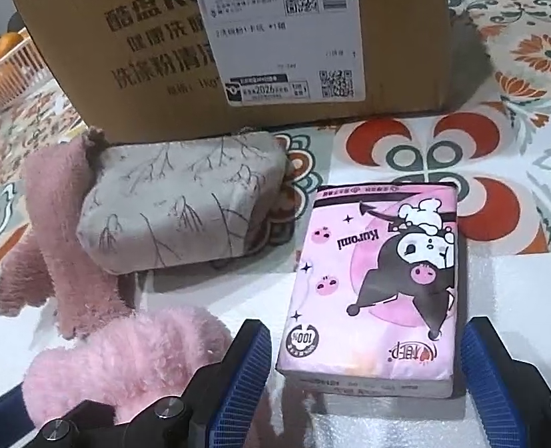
I need to know: is the surface at column 100, row 91 over 14 centimeters from the camera? Answer yes or no.
yes
what is distance between the surface at column 415, row 348 and the surface at column 287, row 231
Give it in cm.
approximately 9 centimeters
Please report the distance between the lens and the surface at column 214, row 275. Give it in cm.
approximately 18 centimeters
The surface at column 73, row 24 — depth (cm)?
approximately 19 centimeters
Could you figure out which of the surface at column 312, row 90 and the surface at column 415, row 348 is farther away?
the surface at column 312, row 90
